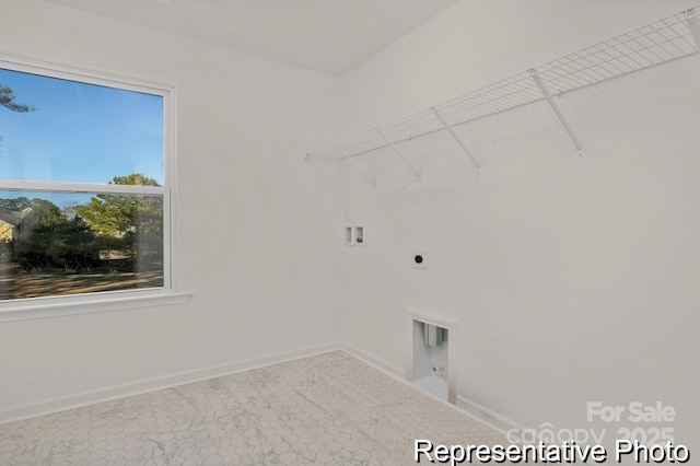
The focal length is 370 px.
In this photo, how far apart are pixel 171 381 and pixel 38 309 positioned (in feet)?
2.93

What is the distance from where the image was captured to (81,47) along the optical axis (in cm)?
224

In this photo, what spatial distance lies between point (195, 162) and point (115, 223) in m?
0.65

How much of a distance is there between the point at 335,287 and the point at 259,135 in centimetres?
139

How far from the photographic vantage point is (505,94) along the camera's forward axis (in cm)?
186

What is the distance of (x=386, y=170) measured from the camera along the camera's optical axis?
8.92ft

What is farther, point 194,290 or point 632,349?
point 194,290

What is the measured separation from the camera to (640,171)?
1.46 meters

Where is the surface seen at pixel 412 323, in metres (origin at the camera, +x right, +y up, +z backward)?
(0.43, -0.61, -2.51)

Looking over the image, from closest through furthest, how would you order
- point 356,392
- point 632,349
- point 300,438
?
point 632,349
point 300,438
point 356,392

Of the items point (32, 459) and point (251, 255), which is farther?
point (251, 255)

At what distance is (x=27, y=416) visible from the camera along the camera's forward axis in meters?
2.10

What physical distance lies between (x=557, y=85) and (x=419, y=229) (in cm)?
110

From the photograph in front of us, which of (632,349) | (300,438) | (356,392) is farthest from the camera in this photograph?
(356,392)

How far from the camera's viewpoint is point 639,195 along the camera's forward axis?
1.46 m

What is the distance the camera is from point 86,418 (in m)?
2.09

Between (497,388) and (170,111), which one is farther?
(170,111)

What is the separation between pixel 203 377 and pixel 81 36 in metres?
2.31

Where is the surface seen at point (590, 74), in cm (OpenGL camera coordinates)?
(103, 68, -159)

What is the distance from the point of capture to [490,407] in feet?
6.60

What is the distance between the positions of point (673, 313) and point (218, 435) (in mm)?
2092

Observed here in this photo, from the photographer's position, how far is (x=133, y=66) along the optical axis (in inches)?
94.0

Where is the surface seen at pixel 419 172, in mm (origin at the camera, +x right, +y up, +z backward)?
(457, 399, -2441)
